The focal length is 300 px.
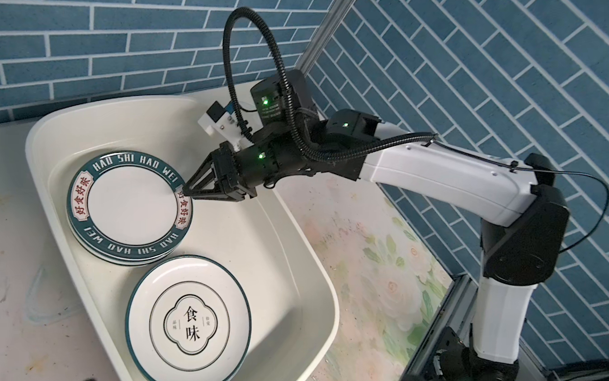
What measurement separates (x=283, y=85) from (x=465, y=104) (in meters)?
0.581

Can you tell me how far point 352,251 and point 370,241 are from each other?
7.5cm

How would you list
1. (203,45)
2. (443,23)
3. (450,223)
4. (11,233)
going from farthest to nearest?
(450,223) → (443,23) → (203,45) → (11,233)

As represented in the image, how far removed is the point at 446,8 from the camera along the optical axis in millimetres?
775

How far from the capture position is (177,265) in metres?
0.431

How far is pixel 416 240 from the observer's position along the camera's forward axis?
861mm

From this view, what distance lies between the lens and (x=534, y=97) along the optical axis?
736mm

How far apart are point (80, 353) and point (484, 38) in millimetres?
918

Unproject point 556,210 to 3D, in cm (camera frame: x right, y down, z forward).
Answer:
(26.9, 2.3, 39.0)

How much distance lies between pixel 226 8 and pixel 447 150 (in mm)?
476

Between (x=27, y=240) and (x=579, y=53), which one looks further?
(x=579, y=53)

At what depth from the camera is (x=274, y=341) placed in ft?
1.588

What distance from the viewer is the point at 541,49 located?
2.334ft

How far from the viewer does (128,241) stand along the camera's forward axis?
1.342 ft

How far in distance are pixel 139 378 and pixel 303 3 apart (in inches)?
31.43

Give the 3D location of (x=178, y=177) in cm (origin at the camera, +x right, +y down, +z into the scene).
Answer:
(-21.9, -2.0, 49.6)

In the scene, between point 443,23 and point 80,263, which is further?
point 443,23

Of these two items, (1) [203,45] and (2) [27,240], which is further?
(1) [203,45]

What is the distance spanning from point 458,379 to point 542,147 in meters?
0.483

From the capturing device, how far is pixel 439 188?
0.402m

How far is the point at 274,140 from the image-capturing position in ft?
1.396

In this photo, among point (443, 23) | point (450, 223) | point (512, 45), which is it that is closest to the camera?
point (512, 45)

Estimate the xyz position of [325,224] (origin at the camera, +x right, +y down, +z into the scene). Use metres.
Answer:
(0.041, 0.075, 0.699)
